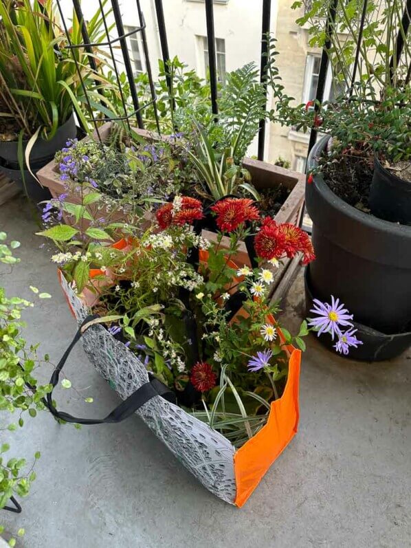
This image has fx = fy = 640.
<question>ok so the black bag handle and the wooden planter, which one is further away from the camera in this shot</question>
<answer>The wooden planter.</answer>
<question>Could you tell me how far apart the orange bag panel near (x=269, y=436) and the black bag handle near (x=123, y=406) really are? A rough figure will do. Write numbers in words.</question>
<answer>Eight inches.</answer>
